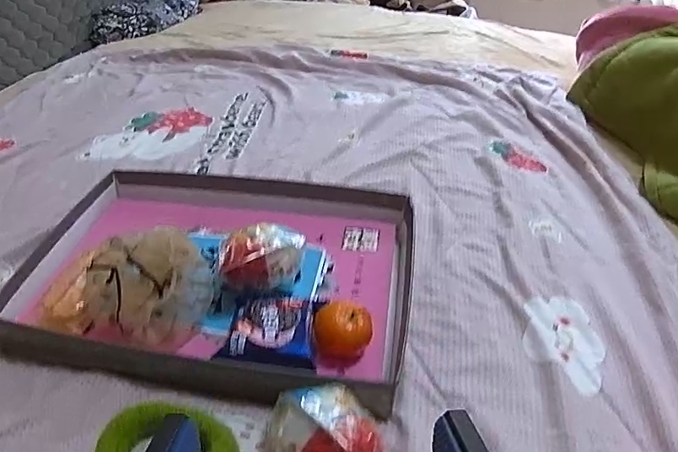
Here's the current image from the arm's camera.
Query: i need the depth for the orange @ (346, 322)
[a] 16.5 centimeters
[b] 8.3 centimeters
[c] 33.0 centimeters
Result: c
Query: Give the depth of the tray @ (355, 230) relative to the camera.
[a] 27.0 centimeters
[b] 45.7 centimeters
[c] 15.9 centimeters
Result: b
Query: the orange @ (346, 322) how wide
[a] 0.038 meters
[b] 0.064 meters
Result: a
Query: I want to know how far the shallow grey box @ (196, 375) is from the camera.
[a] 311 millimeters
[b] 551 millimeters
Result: a
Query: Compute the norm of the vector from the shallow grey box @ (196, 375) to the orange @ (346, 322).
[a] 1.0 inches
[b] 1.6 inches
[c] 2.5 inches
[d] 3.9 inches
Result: d
